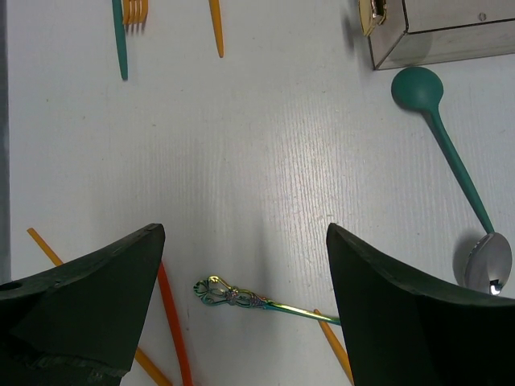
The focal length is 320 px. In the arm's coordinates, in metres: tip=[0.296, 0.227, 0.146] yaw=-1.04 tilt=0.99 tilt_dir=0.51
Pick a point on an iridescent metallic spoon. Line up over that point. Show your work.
Iridescent metallic spoon: pixel (213, 289)
Spot straight below the gripper: (246, 231)
Error right in the picture ≈ -0.028 m
Error up in the picture ≈ -0.052 m
Picture right, in the arm's axes = (cos(yaw), sin(yaw)) = (cos(-1.04), sin(-1.04)) = (0.506, -0.862)
Picture up, in the arm's axes = (-sin(yaw), cos(yaw)) = (0.862, 0.506)
Move = error right × picture right + error up × picture up = -0.028 × (0.506, -0.862) + (-0.052) × (0.862, 0.506) = (-0.059, -0.002) m
Target = tip + move = (0.296, 0.227) + (-0.059, -0.002) = (0.237, 0.225) m
Length of the move = √((-0.059)² + (-0.002)²) = 0.059 m
Lined up before moving (within 0.02 m)? 0.059 ≥ 0.02, so no
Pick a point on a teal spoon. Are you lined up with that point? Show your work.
Teal spoon: pixel (417, 88)
Spot straight below the gripper: (246, 231)
Error right in the picture ≈ 0.151 m
Error up in the picture ≈ 0.128 m
Picture right, in the arm's axes = (cos(yaw), sin(yaw)) = (cos(-1.04), sin(-1.04)) = (0.506, -0.862)
Picture up, in the arm's axes = (-sin(yaw), cos(yaw)) = (0.862, 0.506)
Move = error right × picture right + error up × picture up = 0.151 × (0.506, -0.862) + 0.128 × (0.862, 0.506) = (0.187, -0.065) m
Target = tip + move = (0.296, 0.227) + (0.187, -0.065) = (0.483, 0.162) m
Length of the move = √(0.187² + (-0.065)²) = 0.198 m
Lined up (within 0.02 m)? 0.198 ≥ 0.02, so no
